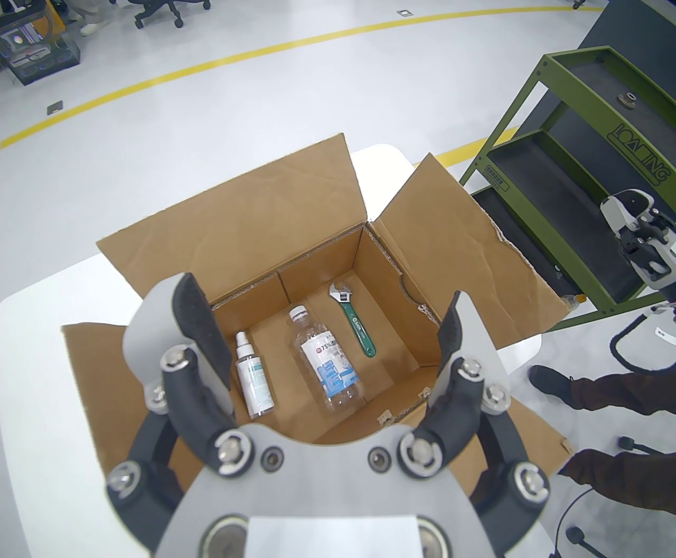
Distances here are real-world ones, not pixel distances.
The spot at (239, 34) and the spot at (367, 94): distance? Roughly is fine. ~1.1 m
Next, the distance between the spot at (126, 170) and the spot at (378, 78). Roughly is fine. About 1.7 m apart.
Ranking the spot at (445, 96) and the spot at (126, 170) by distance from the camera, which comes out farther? The more distant is the spot at (445, 96).
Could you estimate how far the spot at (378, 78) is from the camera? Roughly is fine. It's roughly 1.7 m from the lens.
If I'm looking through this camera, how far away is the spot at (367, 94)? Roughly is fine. Depth: 1.6 m.
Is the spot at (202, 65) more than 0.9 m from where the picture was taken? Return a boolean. True
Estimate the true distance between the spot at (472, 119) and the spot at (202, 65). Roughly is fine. I get 1.9 m.
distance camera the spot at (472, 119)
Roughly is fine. Close to 1.6 m.
